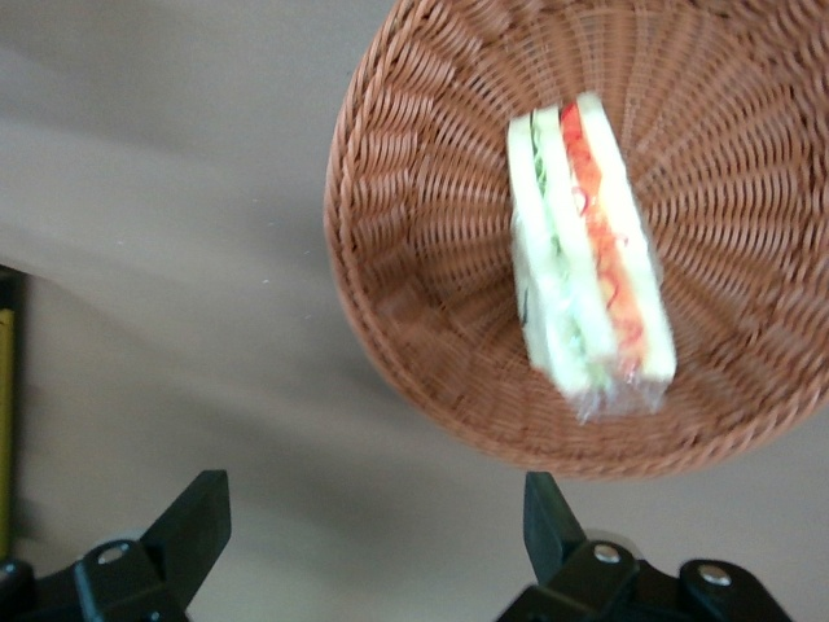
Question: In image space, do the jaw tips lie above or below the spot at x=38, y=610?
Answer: Above.

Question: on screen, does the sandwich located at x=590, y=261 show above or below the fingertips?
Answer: Above.

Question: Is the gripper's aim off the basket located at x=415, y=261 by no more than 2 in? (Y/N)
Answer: N.

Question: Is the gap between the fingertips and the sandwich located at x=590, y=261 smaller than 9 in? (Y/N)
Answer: Y.

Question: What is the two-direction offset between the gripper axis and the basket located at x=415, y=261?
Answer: Right 0.4 in, then up 2.4 in.

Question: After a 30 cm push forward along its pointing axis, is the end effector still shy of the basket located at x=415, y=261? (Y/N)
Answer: N.

